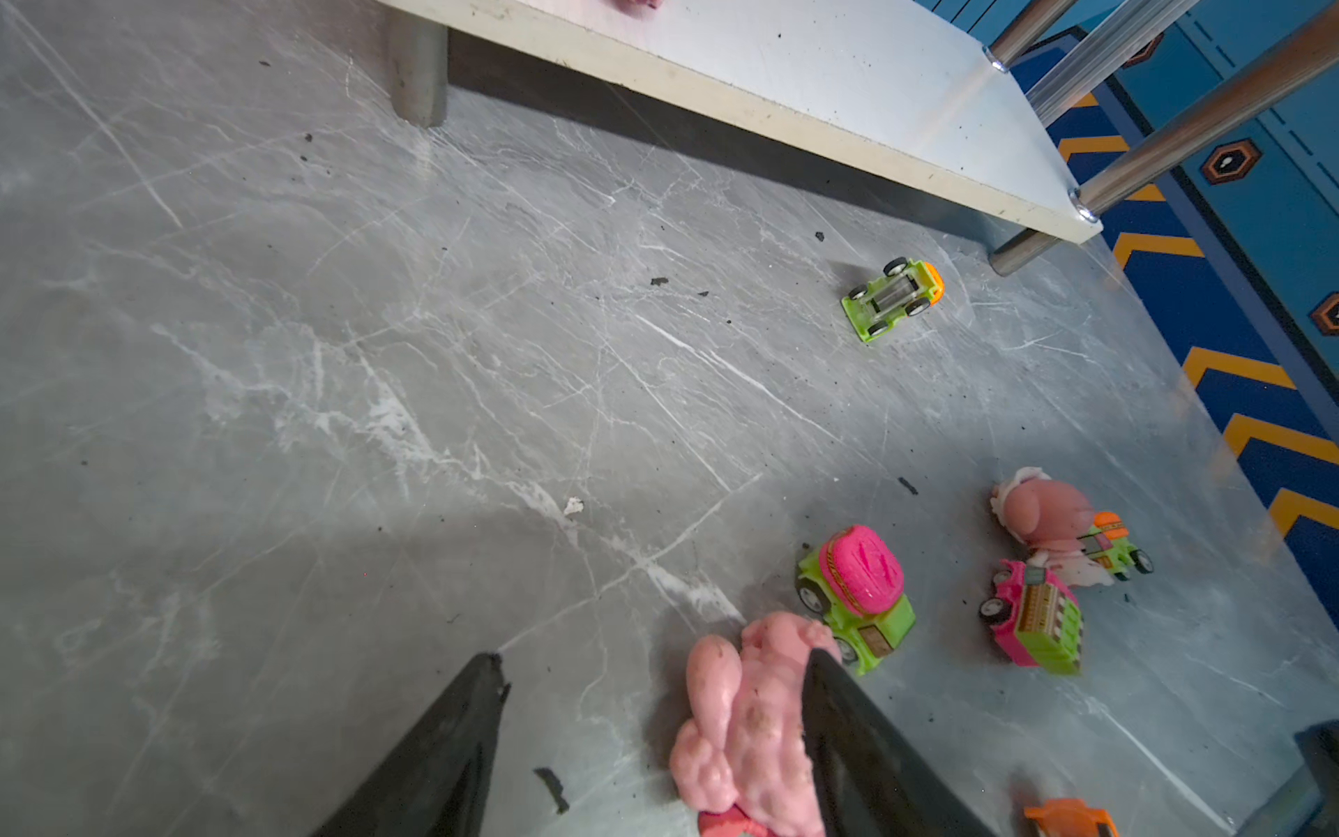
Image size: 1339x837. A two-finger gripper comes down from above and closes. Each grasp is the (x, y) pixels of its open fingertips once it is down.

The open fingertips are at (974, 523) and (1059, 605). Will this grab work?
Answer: No

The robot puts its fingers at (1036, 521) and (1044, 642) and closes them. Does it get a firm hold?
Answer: No

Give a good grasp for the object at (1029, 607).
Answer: [[1004, 545], [1015, 687]]

